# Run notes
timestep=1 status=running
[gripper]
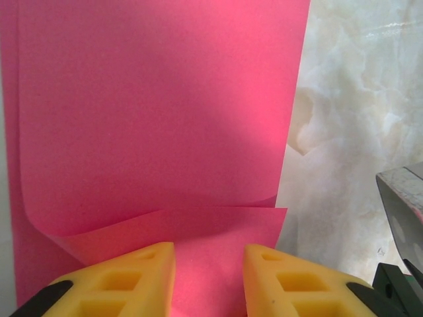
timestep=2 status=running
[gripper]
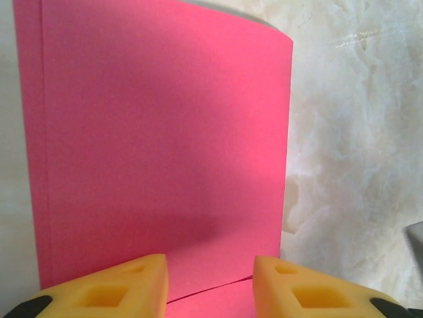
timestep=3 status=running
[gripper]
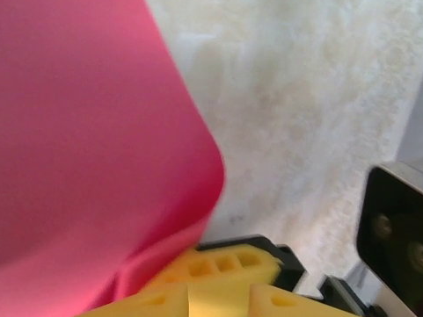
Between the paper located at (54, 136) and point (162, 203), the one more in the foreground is the paper located at (54, 136).
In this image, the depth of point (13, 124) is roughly 0.090 m.
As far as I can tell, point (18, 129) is 0.091 m from the camera.
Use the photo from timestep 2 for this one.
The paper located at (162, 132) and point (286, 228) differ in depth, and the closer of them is the paper located at (162, 132).
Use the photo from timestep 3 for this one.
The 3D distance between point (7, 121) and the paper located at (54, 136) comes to 0.013 m.
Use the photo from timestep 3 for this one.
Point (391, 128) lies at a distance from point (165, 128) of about 0.402 m.
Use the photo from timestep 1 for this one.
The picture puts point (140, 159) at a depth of 0.081 m.
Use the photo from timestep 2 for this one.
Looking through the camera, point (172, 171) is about 0.091 m away.
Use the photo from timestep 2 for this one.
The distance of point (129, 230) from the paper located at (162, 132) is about 0.031 m.
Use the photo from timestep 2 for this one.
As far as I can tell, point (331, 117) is 0.149 m from the camera.
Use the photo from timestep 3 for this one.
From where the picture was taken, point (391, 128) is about 0.446 m away.
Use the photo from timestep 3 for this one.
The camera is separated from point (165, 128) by 0.132 m.
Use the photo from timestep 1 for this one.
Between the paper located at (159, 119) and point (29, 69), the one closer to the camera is point (29, 69).
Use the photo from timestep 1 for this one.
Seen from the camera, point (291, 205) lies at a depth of 0.126 m.
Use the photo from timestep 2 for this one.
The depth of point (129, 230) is 0.084 m.
